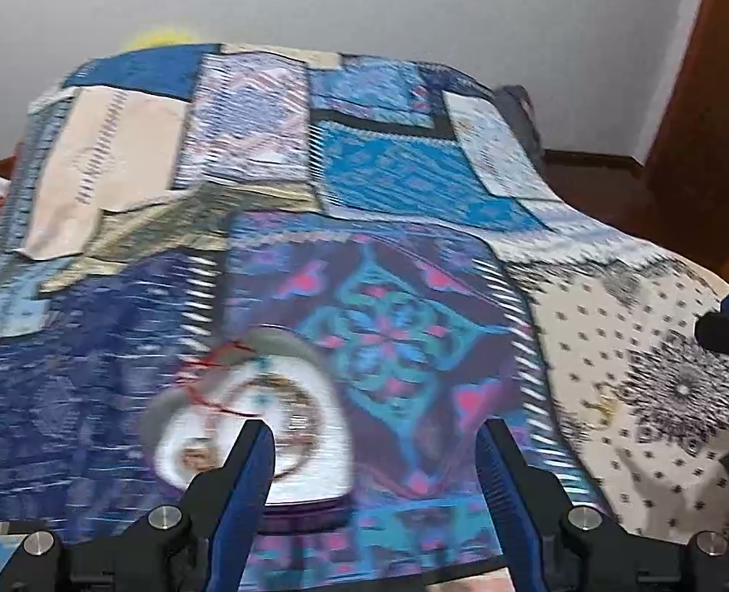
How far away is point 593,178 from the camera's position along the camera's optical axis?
6.105 ft

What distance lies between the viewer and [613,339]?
304 millimetres

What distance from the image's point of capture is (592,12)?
1365 mm

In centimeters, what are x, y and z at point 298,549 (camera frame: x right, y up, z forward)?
(-3.0, -11.2, 17.7)

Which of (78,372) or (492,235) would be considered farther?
(492,235)

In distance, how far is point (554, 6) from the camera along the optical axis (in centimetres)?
132.6

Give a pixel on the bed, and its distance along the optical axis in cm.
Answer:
[633, 314], 32.4 cm

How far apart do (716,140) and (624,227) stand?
632 mm

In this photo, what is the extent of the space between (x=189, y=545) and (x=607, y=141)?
7.539 feet

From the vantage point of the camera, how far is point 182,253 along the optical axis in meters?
0.291

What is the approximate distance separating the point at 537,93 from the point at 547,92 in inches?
1.88

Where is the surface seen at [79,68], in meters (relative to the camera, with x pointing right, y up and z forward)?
(-0.440, 0.355, 0.532)

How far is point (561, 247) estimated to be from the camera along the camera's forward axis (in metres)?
0.388

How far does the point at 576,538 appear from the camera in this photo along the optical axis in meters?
0.065

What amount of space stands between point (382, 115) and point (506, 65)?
1.146 metres

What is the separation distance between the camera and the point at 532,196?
1.912ft

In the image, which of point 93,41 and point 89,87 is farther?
point 93,41
